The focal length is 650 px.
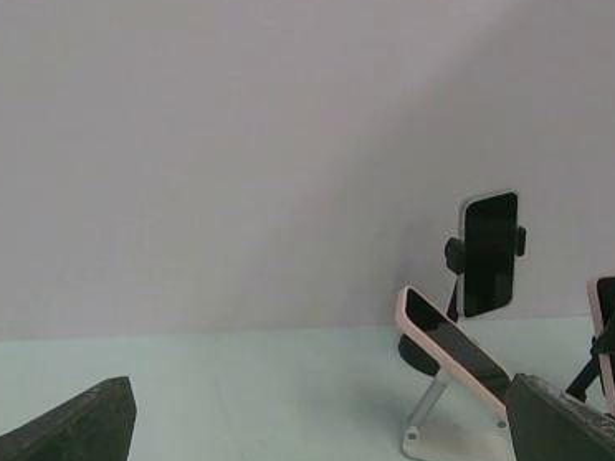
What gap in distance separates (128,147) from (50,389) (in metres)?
0.258

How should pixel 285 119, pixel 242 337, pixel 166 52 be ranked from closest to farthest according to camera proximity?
1. pixel 166 52
2. pixel 285 119
3. pixel 242 337

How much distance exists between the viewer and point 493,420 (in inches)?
27.73

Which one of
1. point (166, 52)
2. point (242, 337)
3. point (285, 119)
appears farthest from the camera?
point (242, 337)

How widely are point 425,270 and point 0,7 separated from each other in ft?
1.851

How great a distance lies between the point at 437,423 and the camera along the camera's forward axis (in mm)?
676

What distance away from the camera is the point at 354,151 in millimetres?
764

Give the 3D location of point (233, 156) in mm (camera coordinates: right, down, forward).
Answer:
(-79, -79, 718)

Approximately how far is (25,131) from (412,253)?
47.6 centimetres

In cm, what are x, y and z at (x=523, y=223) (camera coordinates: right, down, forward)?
(29.8, -0.8, 88.9)

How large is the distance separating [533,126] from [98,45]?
0.524m

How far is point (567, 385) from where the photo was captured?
799 mm

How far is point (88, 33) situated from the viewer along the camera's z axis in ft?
2.058

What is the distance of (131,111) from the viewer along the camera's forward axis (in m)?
0.666

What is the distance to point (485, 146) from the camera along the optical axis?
2.688 feet

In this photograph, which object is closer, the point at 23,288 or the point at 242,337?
the point at 23,288

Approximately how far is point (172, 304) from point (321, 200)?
215 millimetres

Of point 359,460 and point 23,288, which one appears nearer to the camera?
point 359,460

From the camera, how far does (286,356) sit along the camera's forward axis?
2.522ft

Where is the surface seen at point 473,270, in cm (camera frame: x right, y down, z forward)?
(18.7, 4.5, 72.0)

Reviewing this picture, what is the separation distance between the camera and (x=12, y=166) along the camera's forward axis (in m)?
0.649

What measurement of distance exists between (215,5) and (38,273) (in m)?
0.333

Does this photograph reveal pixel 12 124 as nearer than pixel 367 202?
Yes
